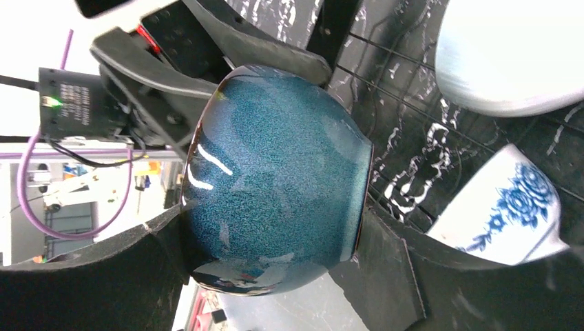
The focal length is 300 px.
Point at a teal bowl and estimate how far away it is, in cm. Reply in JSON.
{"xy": [278, 162], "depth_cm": 11.1}
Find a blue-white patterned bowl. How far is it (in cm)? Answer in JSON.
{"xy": [497, 222], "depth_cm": 15.1}
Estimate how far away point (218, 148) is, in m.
0.110
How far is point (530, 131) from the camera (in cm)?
22.5
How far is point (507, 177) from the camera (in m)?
0.158
